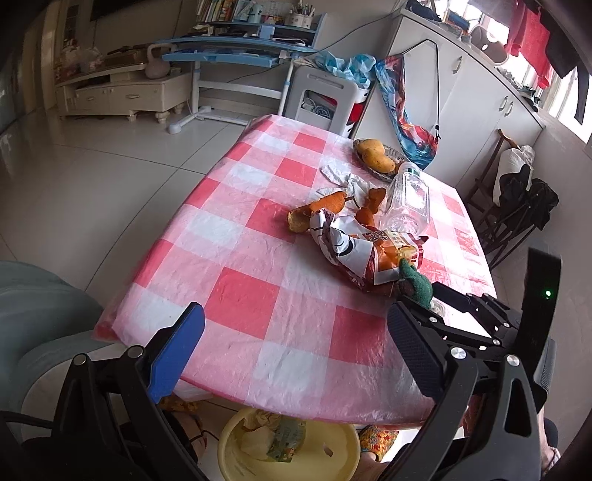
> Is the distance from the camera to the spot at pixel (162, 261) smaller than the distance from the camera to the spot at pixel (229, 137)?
Yes.
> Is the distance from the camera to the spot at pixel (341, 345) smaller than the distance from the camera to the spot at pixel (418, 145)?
Yes.
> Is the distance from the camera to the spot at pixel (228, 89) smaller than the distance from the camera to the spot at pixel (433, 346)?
No.
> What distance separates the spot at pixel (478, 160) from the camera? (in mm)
Depth: 1026 mm.
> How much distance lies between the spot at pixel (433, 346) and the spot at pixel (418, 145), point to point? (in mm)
1281 mm or so.
